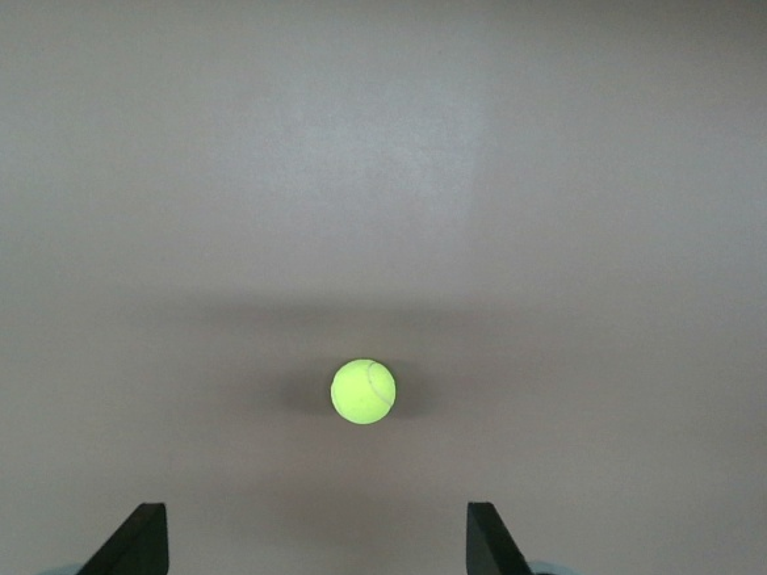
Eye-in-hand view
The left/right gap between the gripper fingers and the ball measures 21 mm to the right.
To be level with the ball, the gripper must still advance 305 mm.
